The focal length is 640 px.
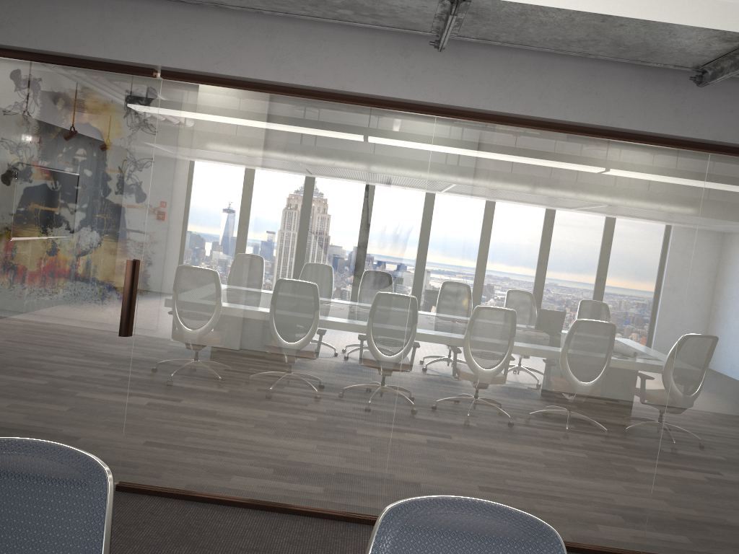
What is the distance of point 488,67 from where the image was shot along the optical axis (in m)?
3.45

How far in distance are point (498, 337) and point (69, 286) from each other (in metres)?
2.49

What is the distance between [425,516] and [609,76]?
114 inches

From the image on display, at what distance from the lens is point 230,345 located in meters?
3.70

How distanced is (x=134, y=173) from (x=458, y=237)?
1876 mm

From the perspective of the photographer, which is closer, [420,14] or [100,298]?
[420,14]

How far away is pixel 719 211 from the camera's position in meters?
3.62

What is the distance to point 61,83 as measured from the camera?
11.8 feet

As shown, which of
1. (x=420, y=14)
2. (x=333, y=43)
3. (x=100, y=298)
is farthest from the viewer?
(x=100, y=298)

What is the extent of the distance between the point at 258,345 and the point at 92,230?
1.15 m

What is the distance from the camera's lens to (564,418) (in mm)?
3712

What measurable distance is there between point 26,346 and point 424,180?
2492 millimetres

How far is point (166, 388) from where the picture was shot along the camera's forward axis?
3722 millimetres

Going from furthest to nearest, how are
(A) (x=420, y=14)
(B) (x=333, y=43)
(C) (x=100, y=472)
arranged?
(B) (x=333, y=43) → (A) (x=420, y=14) → (C) (x=100, y=472)

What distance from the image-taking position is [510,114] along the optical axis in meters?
3.50

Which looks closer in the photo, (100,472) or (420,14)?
(100,472)

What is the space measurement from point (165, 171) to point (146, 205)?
225 mm

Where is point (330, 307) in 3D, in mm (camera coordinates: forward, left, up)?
(3678, 222, -176)

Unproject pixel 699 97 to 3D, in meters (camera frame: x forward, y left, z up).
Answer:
(3.45, -1.78, 0.97)

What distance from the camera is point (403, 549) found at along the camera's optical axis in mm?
1295

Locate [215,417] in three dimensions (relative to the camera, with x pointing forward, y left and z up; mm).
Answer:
(3731, 898, -818)

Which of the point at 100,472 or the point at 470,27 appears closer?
the point at 100,472

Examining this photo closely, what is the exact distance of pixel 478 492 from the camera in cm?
375
